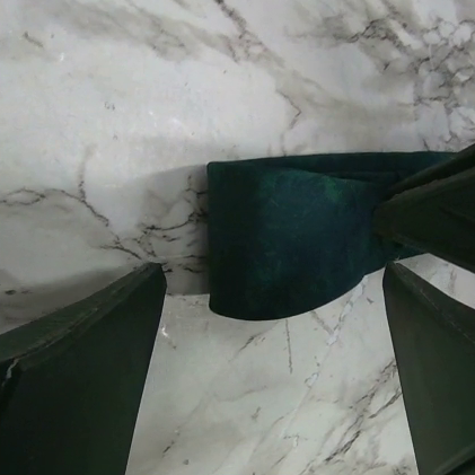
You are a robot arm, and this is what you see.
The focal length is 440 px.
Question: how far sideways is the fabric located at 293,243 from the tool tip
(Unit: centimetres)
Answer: 0.7 centimetres to the right

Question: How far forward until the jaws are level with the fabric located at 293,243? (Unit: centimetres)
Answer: 2.6 centimetres

